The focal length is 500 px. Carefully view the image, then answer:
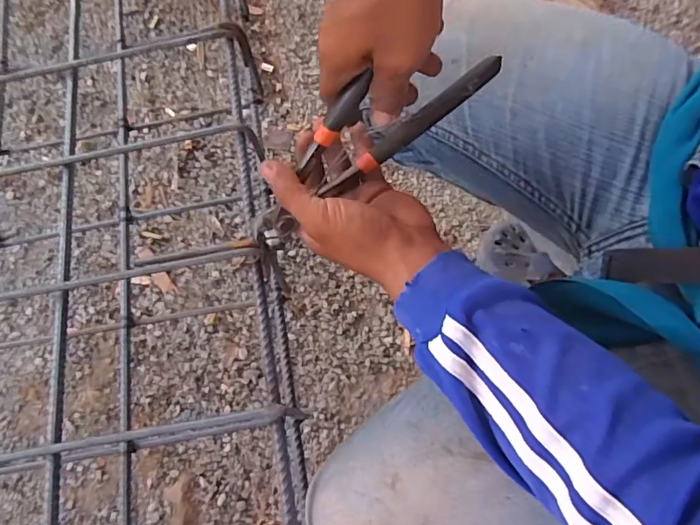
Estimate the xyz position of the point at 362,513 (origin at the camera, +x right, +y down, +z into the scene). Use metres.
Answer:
(0.008, 0.164, 0.326)

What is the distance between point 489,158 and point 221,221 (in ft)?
1.37

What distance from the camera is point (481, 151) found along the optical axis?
0.45 meters

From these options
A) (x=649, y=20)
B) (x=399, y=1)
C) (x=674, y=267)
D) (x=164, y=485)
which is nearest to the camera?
(x=399, y=1)

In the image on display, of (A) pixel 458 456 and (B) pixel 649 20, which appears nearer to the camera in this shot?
(A) pixel 458 456

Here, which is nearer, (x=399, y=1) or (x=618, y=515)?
(x=618, y=515)

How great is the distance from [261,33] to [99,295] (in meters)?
0.52

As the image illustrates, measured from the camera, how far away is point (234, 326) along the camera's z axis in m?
0.67

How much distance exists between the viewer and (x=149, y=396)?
0.64 metres

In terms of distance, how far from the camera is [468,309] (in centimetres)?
30.4

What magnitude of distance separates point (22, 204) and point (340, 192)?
0.59m

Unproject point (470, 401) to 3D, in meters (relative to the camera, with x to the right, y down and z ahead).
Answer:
(0.071, 0.083, 0.302)

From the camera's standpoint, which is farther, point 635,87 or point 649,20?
point 649,20

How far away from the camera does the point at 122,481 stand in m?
0.60

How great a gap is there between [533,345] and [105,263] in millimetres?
620

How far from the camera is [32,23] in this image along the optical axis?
2.815 ft

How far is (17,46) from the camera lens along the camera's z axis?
83.9 centimetres

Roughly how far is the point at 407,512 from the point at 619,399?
0.14 meters

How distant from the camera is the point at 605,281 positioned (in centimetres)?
35.7

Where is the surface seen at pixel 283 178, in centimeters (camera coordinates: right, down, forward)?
(-4.7, -5.9, 34.8)

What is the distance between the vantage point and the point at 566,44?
42.0 centimetres

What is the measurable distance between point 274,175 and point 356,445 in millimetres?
206

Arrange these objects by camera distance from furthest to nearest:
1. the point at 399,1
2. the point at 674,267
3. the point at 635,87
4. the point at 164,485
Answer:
the point at 164,485 → the point at 635,87 → the point at 674,267 → the point at 399,1
